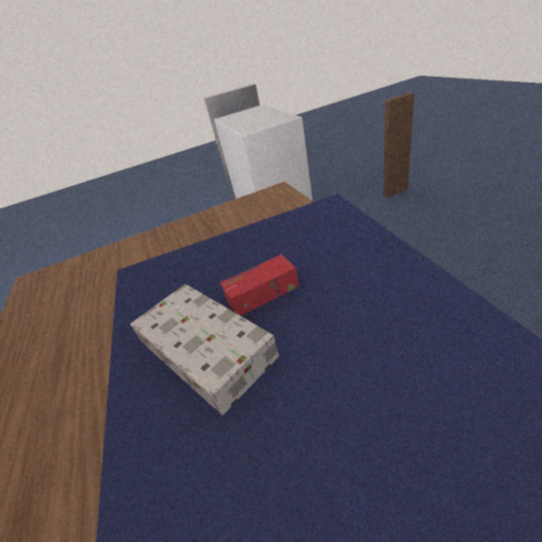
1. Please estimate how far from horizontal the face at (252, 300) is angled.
About 90 degrees.
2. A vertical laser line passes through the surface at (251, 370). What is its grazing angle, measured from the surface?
About 0 degrees.
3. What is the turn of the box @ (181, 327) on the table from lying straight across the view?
About 42 degrees.
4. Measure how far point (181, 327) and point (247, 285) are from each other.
About 10 cm.
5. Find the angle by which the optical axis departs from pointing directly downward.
About 53 degrees.
